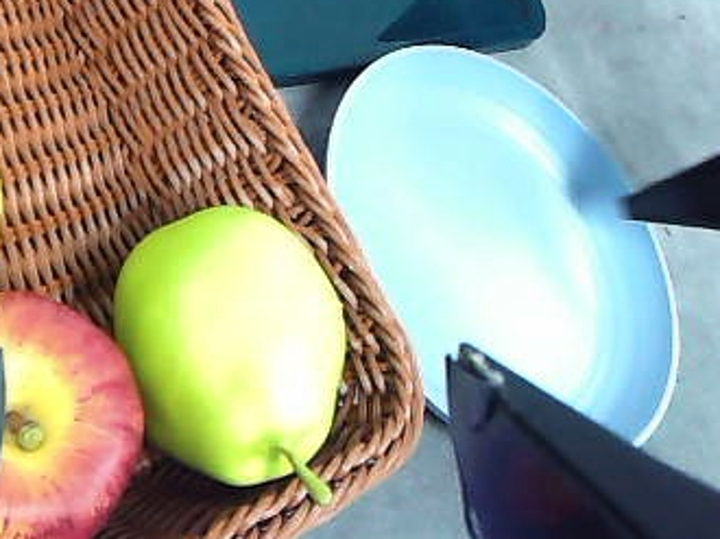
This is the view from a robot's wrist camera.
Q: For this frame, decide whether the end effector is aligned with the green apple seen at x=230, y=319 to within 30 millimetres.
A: No.
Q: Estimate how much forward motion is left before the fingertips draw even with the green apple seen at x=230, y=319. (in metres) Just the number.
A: 0.131
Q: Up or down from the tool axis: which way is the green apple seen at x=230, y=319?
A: down
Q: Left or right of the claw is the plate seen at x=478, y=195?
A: right
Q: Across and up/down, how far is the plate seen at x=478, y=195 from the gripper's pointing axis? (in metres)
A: right: 0.119 / down: 0.100
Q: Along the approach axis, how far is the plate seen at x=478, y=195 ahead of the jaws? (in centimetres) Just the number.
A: 32.5
